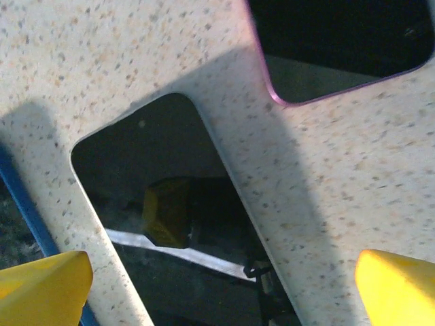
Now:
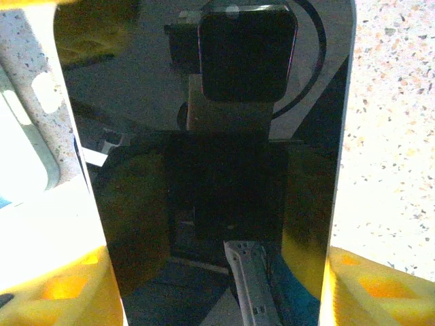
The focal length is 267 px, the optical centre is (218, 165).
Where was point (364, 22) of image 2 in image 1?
[130, 15]
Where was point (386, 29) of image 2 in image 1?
[150, 17]
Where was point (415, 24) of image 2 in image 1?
[172, 6]
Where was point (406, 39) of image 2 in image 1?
[170, 20]
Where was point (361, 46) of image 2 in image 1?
[135, 37]
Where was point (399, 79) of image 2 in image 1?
[178, 56]
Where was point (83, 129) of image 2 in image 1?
moved
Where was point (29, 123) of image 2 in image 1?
out of view
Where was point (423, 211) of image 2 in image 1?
[249, 177]
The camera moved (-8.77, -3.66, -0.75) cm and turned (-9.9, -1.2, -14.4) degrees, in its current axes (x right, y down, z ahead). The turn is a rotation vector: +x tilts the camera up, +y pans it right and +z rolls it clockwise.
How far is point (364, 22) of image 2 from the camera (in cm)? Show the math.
In image 1: (130, 15)
Lens distortion: small
With the camera's turn undone = (130, 15) rotated by (9.9, 1.2, 14.4) degrees = (176, -71)
Parallax in x = 176 - 364 = -188 px
Pixels from centre = 176 - 218 = -42 px
Depth = (focal length × move right - pixels from centre × move ahead) / parallax = (267 × (-8.77) - (-42) × (-0.75)) / (-188) = (-2341.59 - 31.5) / (-188) = -2373.09 / (-188) = 12.6 cm
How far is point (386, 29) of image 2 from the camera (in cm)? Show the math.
In image 1: (150, 17)
Lens distortion: small
With the camera's turn undone = (150, 17) rotated by (9.9, 1.2, 14.4) degrees = (197, -63)
Parallax in x = 197 - 386 = -189 px
Pixels from centre = 197 - 218 = -21 px
Depth = (focal length × move right - pixels from centre × move ahead) / parallax = (267 × (-8.77) - (-21) × (-0.75)) / (-189) = (-2341.59 - 15.75) / (-189) = -2357.34 / (-189) = 12.5 cm
